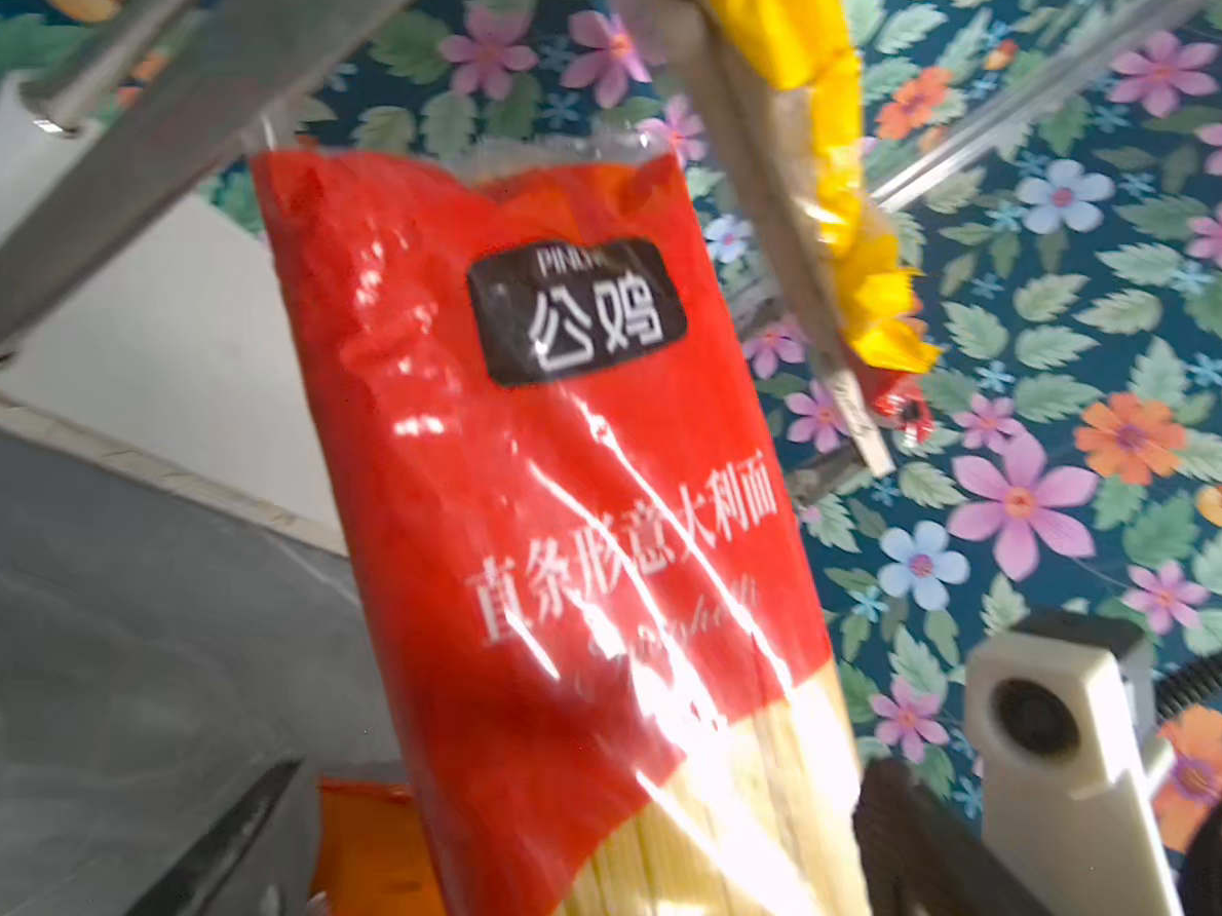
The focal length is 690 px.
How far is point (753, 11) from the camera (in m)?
0.174
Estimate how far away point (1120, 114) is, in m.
0.778
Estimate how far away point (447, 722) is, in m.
0.124
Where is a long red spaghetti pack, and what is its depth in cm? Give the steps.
Position in the image: (587, 476)
Edges: (371, 638), (797, 524)
Size in the image = √((797 - 371)² + (638 - 524)²) = 441 px
Actual size ≈ 9.9 cm
Depth = focal length × actual size / size in the image = 690 × 9.9 / 441 = 15.5 cm
